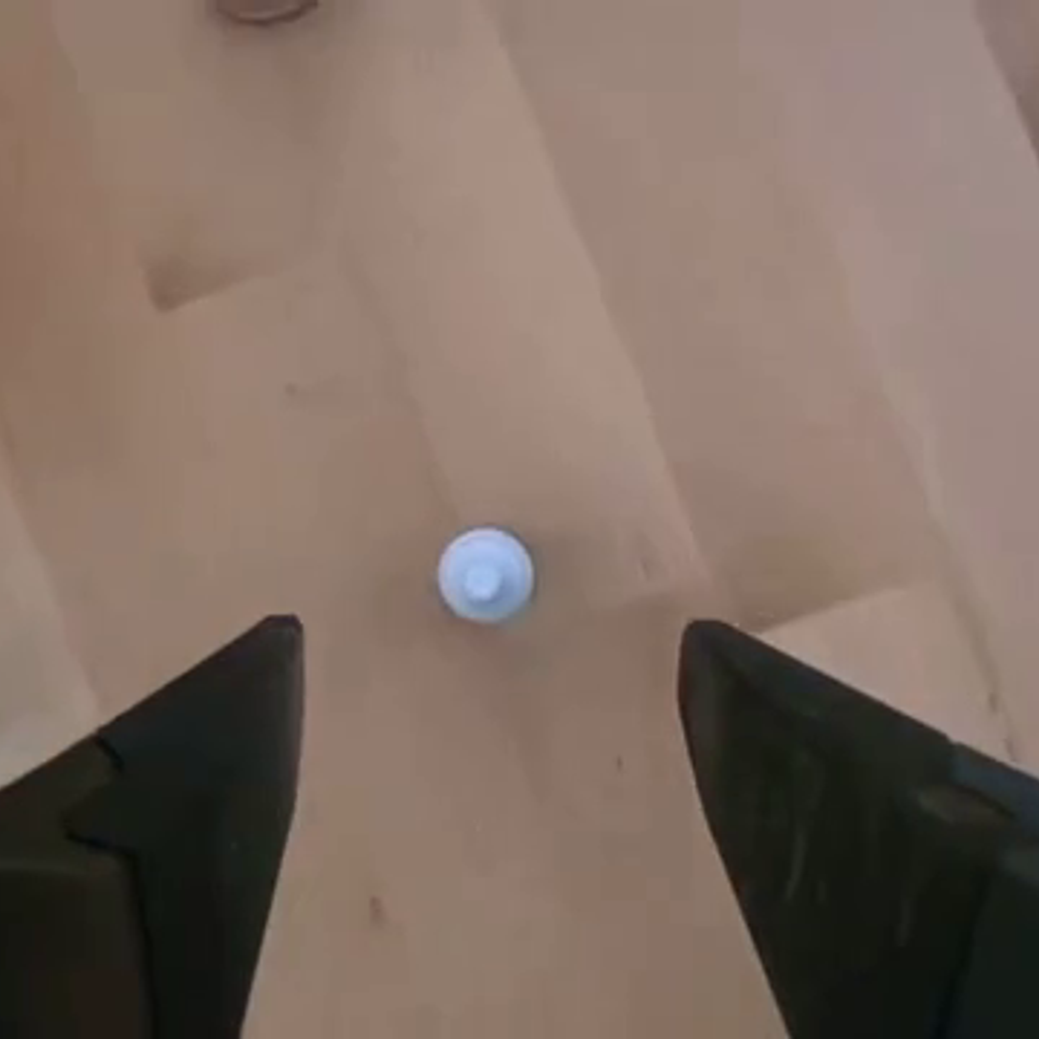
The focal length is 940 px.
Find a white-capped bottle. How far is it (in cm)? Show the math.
Position in the image: (483, 572)
Edges: (437, 574), (535, 574)
Apparent size = 535 - 437 = 98 px
Physical size ≈ 1.9 cm
Depth = focal length * physical size / apparent size = 940 * 1.9 / 98 = 18.2 cm
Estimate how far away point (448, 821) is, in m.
0.207
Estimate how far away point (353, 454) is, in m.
0.209
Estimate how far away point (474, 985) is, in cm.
20.6
